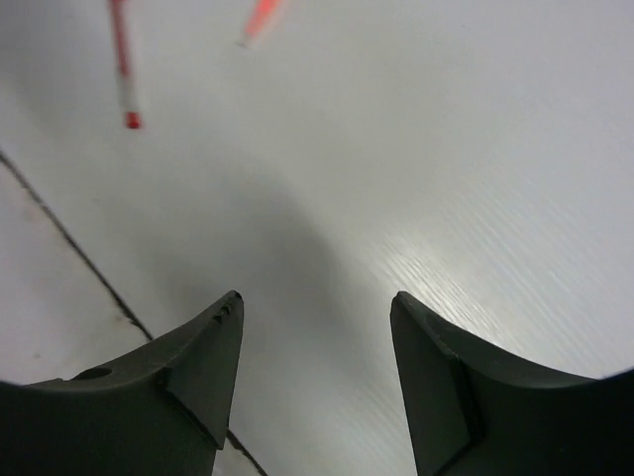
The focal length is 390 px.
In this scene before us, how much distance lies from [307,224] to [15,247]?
180mm

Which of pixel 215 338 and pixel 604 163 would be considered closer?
pixel 215 338

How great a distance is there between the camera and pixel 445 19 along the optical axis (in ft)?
0.754

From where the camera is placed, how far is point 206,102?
0.237m

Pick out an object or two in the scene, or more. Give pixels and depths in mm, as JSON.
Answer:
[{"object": "tabletop", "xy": [445, 150], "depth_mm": 225}]

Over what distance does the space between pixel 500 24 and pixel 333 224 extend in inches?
6.07

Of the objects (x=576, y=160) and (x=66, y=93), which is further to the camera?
(x=66, y=93)

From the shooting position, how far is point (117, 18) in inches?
9.63

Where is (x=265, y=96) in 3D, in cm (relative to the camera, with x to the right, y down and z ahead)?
(-3.4, -8.7, 23.5)

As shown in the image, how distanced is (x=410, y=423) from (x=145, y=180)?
201mm

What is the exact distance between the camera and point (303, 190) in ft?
0.752

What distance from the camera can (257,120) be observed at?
0.234 meters

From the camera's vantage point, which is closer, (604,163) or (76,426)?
(76,426)

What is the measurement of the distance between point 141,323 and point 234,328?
126 mm

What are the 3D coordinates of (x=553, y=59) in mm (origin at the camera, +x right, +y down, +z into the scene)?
(134, -105, 224)

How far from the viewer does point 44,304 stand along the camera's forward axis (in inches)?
9.12

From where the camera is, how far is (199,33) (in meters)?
0.240

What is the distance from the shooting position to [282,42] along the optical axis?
236 millimetres
